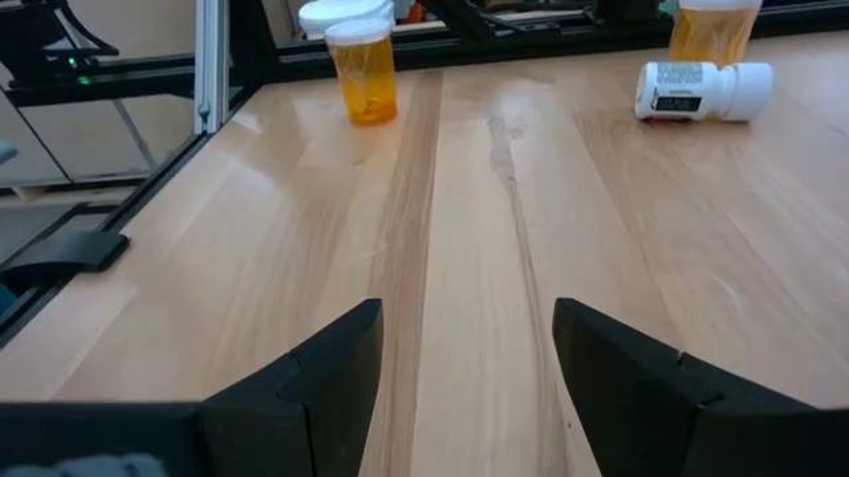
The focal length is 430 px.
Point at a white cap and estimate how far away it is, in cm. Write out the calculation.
Pixel: (752, 92)
Opposite edges: (748, 62), (748, 119)
Apparent size = 119 − 62 = 57 px
Real size ≈ 3.3 cm
Distance = focal length × real size / apparent size = 430 × 3.3 / 57 = 24.9 cm
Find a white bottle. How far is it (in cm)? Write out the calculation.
Pixel: (685, 90)
Opposite edges: (703, 62), (703, 117)
Apparent size = 117 − 62 = 55 px
Real size ≈ 3.2 cm
Distance = focal length × real size / apparent size = 430 × 3.2 / 55 = 25.0 cm
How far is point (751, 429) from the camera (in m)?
0.05
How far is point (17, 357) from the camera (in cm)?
18.1
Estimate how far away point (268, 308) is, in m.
0.19
